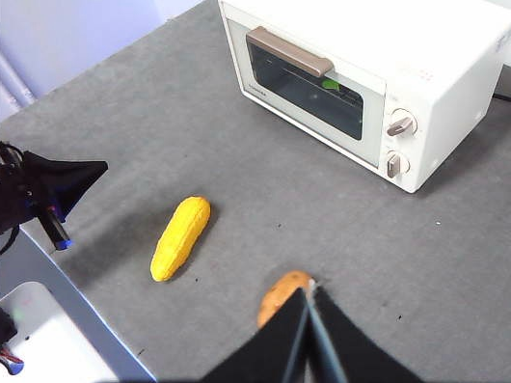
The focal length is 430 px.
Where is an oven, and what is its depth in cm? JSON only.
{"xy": [371, 71], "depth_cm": 52.1}
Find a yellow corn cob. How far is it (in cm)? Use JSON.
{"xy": [181, 237], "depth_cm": 59.6}
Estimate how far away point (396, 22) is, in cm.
56.4
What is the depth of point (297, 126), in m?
0.75
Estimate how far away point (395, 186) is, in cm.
66.8
